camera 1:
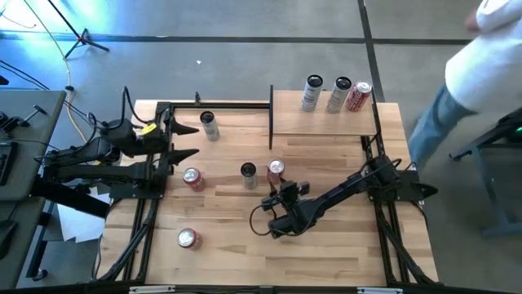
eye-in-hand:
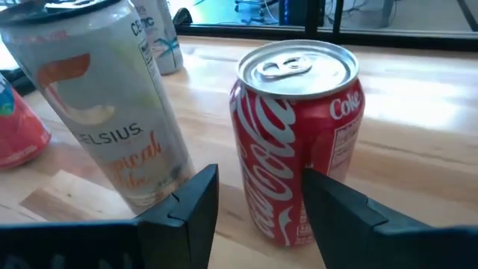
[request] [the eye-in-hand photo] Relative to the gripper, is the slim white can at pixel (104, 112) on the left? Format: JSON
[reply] {"answer": true}
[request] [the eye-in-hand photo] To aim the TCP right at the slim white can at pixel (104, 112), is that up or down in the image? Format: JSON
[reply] {"answer": "up"}
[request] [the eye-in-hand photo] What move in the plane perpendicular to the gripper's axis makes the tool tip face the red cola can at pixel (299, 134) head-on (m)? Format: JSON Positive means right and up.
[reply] {"right_m": 0.01, "up_m": 0.02}
